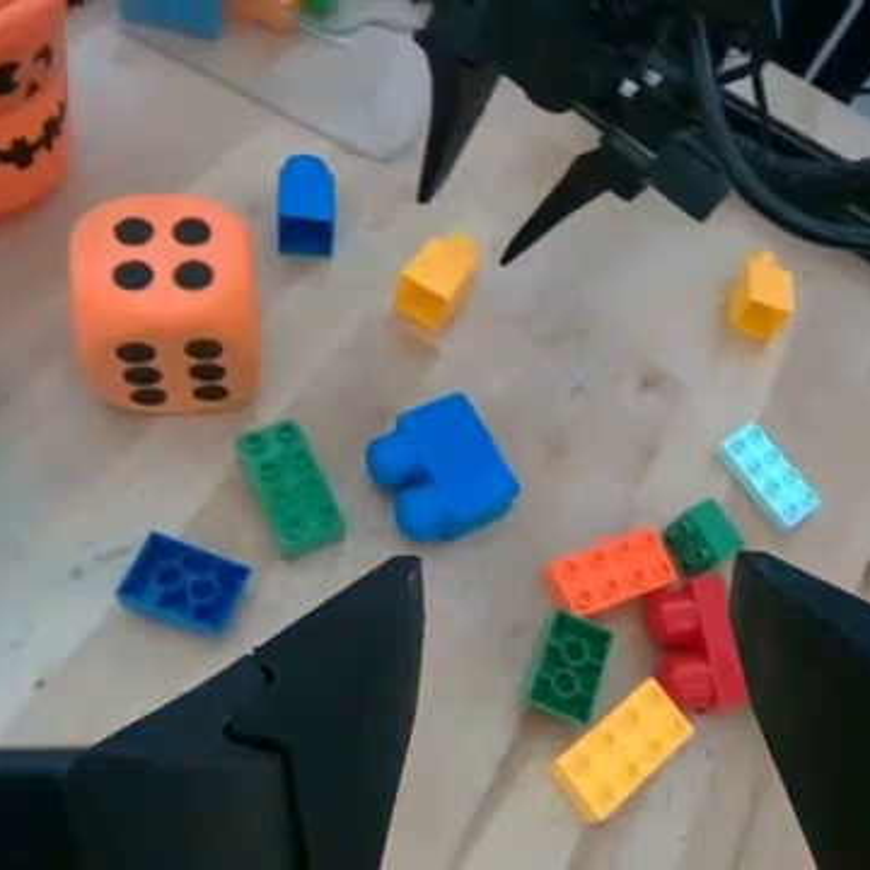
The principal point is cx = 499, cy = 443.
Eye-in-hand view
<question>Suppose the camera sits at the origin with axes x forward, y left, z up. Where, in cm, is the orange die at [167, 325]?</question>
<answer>33.9, 14.4, 5.1</answer>
